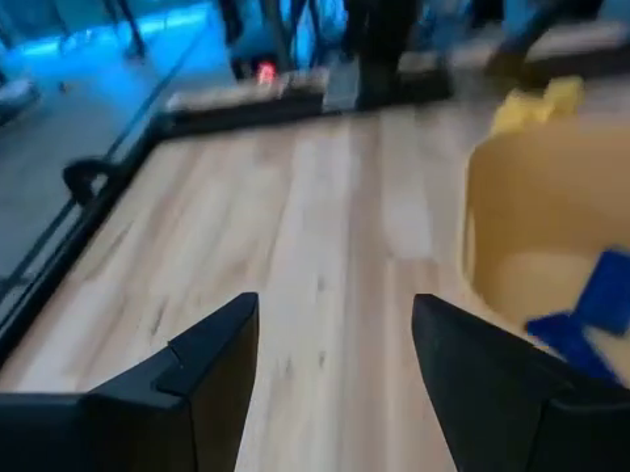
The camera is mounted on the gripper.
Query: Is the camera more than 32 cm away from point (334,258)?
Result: yep
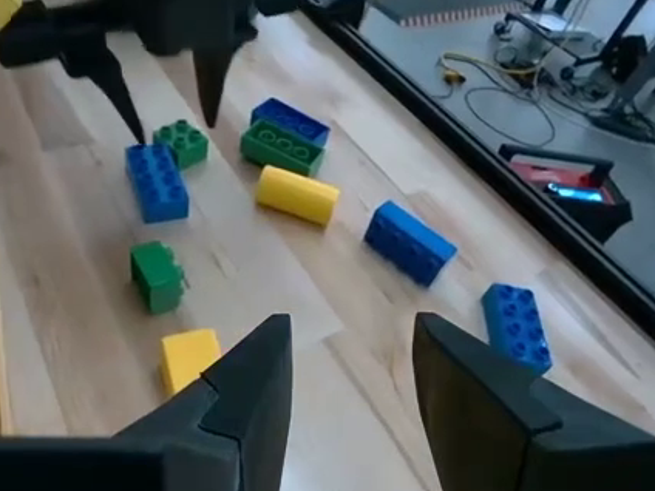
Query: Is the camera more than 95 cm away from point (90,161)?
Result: nope
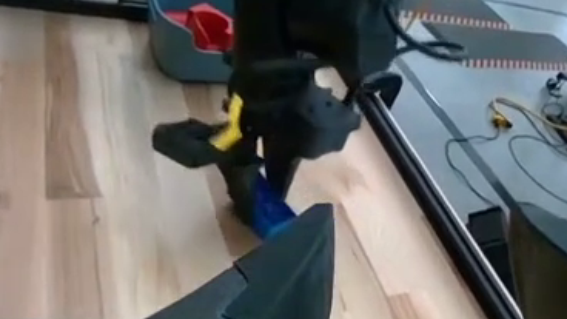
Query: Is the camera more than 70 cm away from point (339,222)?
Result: nope
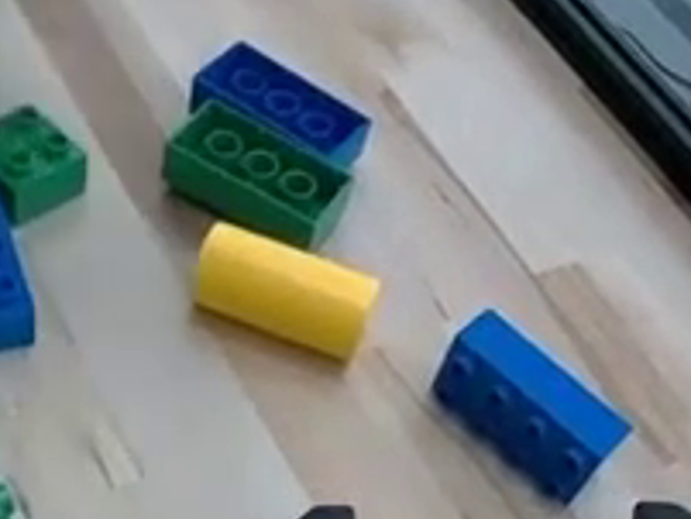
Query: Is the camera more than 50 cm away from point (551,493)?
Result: nope
